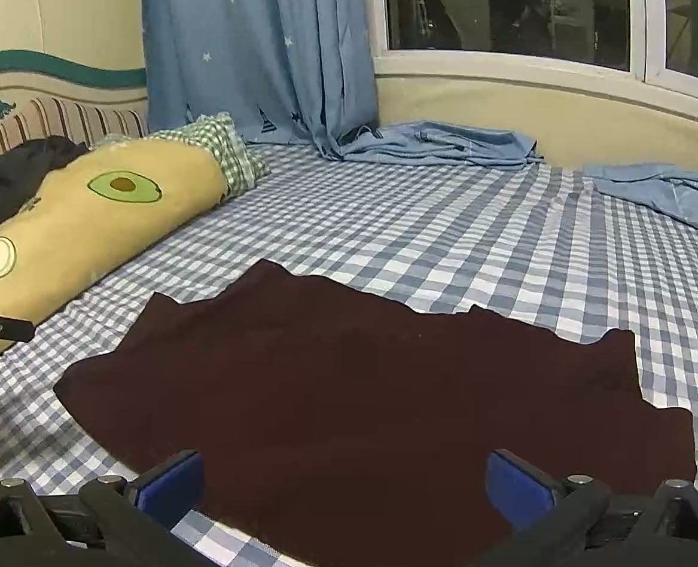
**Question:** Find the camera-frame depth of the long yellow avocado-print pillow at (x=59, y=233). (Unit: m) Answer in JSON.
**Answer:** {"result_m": 0.617}

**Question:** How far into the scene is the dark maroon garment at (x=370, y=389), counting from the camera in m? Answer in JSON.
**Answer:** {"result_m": 0.403}

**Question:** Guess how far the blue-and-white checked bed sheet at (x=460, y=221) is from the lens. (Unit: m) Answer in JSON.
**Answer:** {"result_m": 0.759}

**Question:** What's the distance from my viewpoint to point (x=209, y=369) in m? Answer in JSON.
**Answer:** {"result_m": 0.436}

